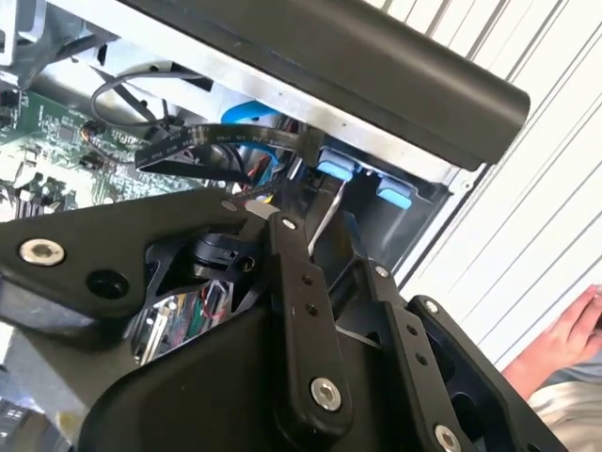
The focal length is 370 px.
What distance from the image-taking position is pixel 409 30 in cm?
14.4

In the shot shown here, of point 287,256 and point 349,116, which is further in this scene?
point 349,116

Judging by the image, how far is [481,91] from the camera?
150 mm

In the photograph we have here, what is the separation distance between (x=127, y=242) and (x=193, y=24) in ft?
0.309

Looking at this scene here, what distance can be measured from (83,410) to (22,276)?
0.95 inches

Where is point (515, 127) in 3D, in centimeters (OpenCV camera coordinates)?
(8.9, -4.1, 15.3)

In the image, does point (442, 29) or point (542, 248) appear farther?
point (542, 248)

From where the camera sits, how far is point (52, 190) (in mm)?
324

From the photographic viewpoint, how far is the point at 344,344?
0.087 m

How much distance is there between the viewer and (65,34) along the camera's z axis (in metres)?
0.184

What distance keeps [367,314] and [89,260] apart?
71mm

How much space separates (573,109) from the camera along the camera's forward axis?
0.318 metres

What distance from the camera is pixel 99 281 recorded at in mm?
70

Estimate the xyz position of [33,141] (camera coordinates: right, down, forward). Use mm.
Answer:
(-223, -70, 307)

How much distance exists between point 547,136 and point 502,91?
22.7 centimetres

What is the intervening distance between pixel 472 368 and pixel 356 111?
10.1 cm

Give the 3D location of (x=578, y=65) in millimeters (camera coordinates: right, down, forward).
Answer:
(228, -131, 302)

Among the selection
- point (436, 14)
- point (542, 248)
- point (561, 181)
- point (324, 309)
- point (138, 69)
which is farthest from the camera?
point (542, 248)

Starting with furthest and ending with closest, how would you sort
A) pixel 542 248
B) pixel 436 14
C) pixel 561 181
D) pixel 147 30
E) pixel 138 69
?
pixel 542 248, pixel 561 181, pixel 436 14, pixel 138 69, pixel 147 30

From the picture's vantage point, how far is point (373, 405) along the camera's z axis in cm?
7.5

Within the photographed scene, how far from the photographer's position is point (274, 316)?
8.3 cm

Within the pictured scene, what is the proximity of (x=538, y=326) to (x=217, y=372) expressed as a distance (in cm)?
48.7

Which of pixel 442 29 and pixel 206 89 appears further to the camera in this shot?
pixel 442 29
